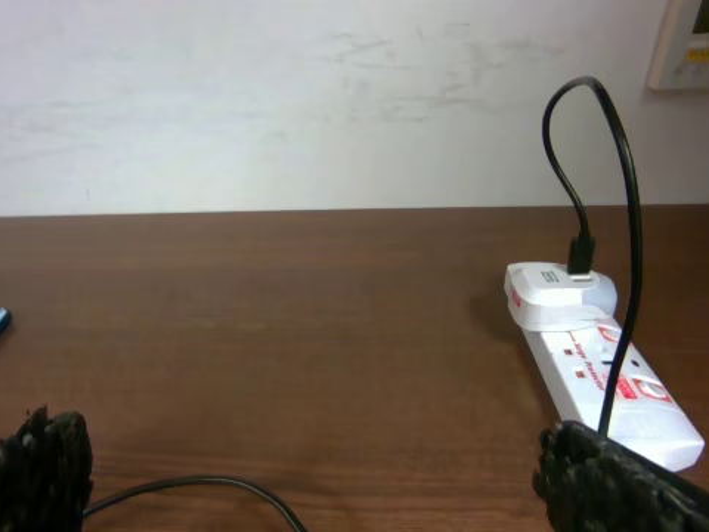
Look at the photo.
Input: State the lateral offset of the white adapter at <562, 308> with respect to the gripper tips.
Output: From here, 16.7 centimeters to the right.
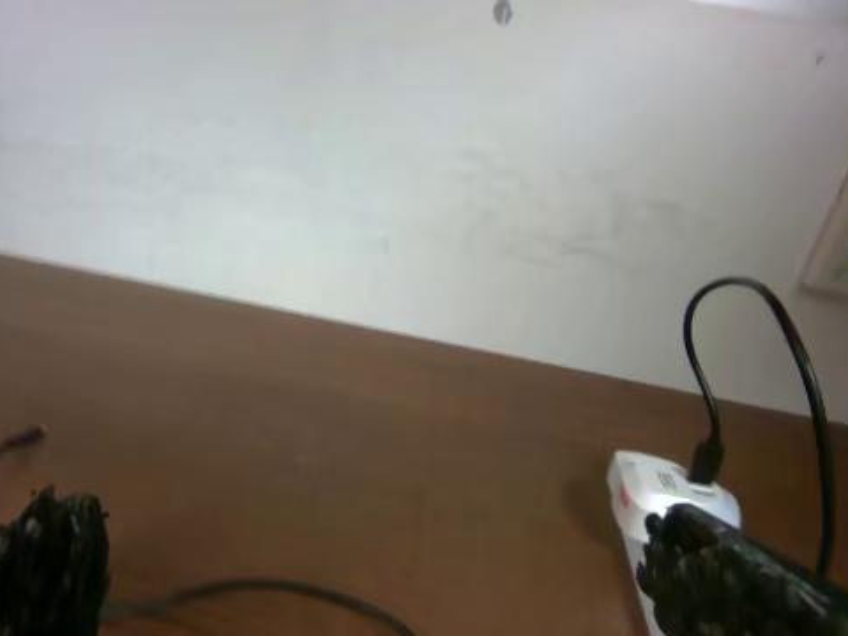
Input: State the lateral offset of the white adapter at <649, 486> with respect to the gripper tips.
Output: From here, 16.2 centimeters to the right.
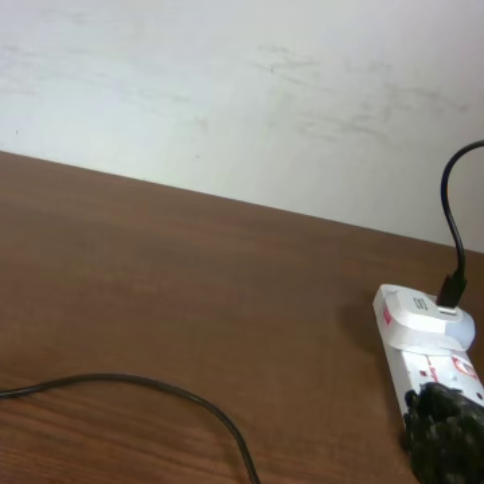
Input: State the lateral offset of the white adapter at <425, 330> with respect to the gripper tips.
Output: From here, 16.8 centimeters to the right.
